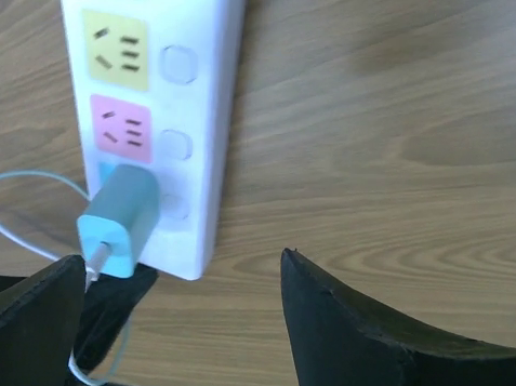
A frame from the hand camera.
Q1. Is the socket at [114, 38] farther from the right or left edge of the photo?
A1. Right.

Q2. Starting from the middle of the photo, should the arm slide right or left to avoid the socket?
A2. Right.

